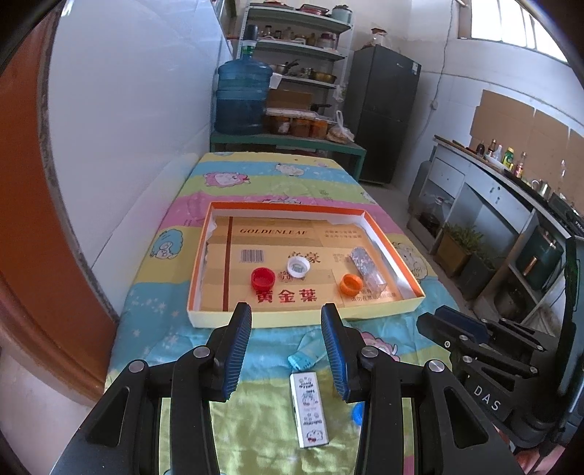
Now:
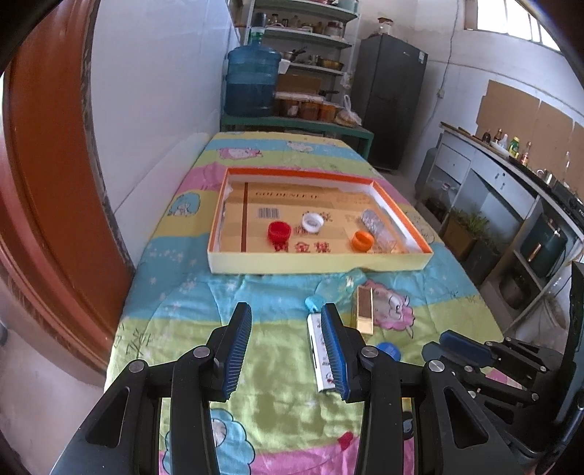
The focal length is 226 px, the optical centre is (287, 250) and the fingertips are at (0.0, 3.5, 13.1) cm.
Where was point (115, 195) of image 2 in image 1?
[90, 249]
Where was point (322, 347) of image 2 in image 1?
[303, 407]
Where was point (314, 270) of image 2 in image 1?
[299, 322]
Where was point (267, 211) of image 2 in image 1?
[251, 253]
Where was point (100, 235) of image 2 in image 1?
[78, 291]
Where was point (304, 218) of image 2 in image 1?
[290, 262]
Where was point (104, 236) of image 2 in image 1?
[83, 291]
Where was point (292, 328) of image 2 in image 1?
[275, 387]
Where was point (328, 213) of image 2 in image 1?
[316, 252]
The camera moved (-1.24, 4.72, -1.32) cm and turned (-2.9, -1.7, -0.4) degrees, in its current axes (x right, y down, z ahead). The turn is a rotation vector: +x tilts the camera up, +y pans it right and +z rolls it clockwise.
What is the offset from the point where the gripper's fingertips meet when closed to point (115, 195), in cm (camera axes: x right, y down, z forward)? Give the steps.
Match in image 1: (90, 249)
Lens distortion: too large to triangulate
Depth ≈ 18.5 cm
Right of the camera ≈ -18.5 cm
Down from the camera ≈ -5.9 cm
From the fingertips = (right, down, depth) - fingertips = (-18.5, -5.9, 18.5) - (0.0, 3.5, 13.1) = (-18.5, -9.4, 5.4) cm
Between the fingers? no
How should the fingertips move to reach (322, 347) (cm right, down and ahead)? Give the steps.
Match in image 1: (303, 407)
Lens distortion: too large to triangulate
Depth ≈ 19.0 cm
Right of the camera ≈ 3.1 cm
Down from the camera ≈ 8.8 cm
From the fingertips = (right, down, depth) - fingertips = (3.1, 8.8, 19.0) - (0.0, 3.5, 13.1) = (3.1, 5.3, 5.9) cm
Between the fingers? no
